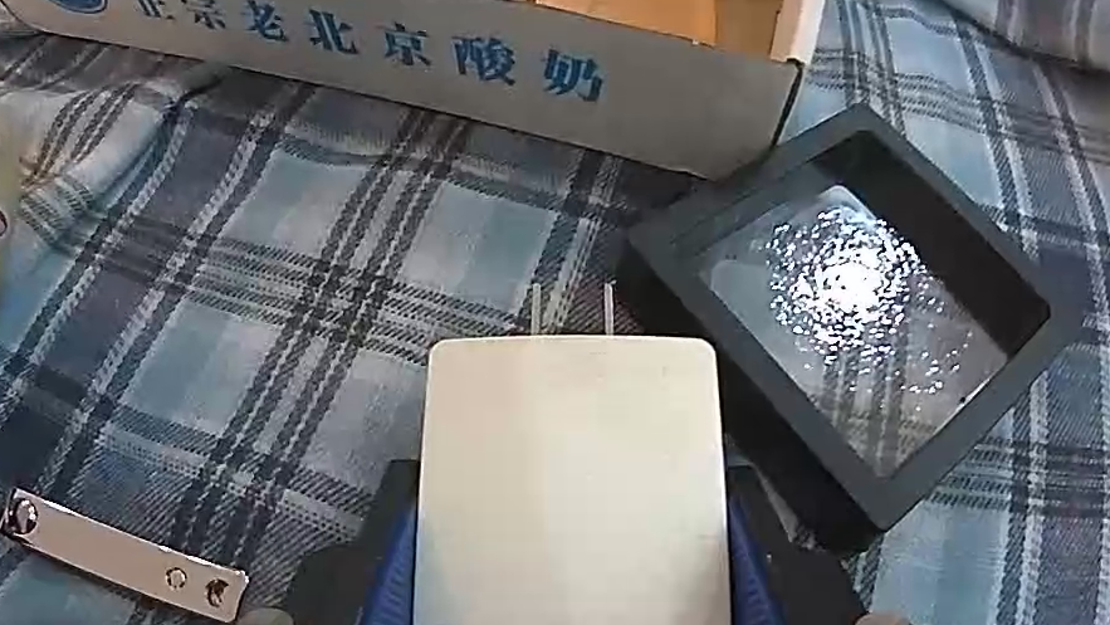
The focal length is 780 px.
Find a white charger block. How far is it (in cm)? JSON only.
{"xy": [570, 458], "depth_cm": 11.1}
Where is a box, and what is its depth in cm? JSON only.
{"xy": [668, 101], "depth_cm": 15.1}
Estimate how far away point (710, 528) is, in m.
0.105
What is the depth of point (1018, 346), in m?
0.128
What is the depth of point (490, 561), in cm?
10.4
